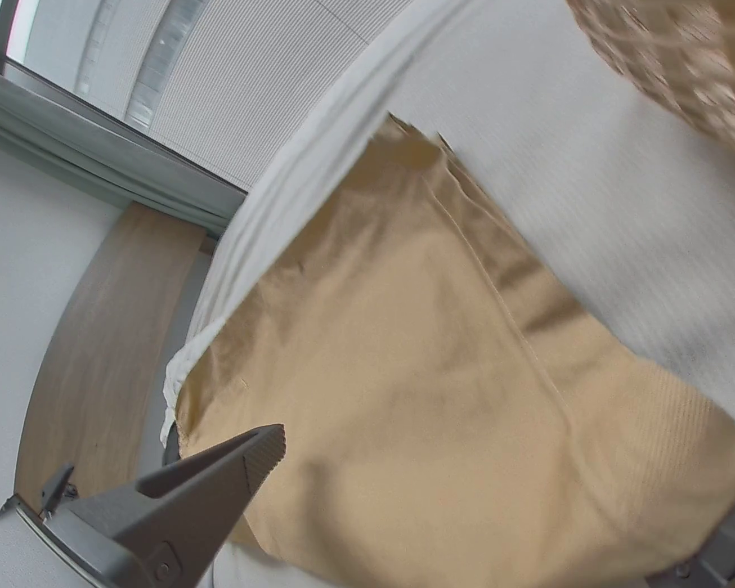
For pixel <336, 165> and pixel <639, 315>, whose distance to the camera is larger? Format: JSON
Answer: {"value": "pixel <336, 165>"}
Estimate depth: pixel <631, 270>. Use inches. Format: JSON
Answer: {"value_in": 2.6}
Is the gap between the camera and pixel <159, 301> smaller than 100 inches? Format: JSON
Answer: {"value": true}
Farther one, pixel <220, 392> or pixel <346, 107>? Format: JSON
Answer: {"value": "pixel <346, 107>"}
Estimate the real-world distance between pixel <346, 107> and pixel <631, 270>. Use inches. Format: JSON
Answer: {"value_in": 20.0}
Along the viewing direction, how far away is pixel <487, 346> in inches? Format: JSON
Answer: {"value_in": 4.1}
